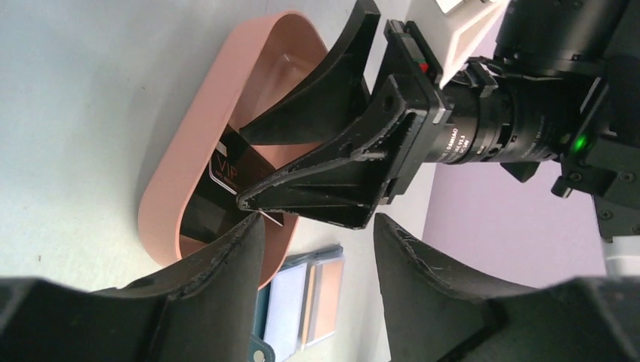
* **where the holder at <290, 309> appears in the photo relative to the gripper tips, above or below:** below
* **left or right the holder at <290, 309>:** left
